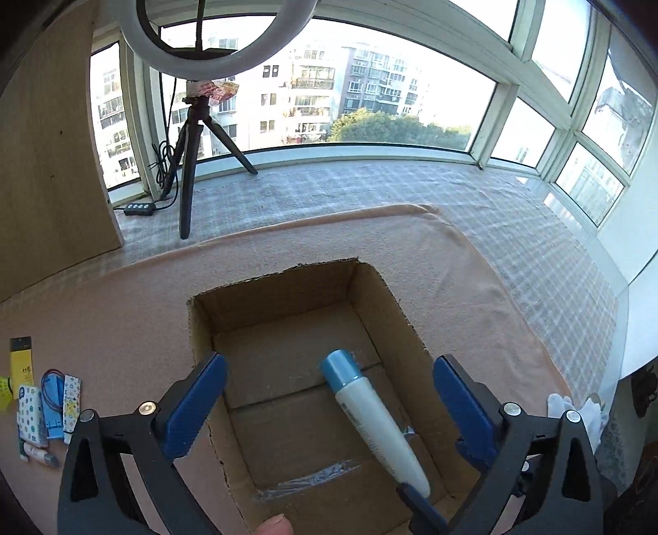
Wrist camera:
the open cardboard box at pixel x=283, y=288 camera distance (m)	0.22
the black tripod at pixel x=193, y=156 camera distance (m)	0.28
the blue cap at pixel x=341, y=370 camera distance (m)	0.20
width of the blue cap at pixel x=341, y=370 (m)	0.03
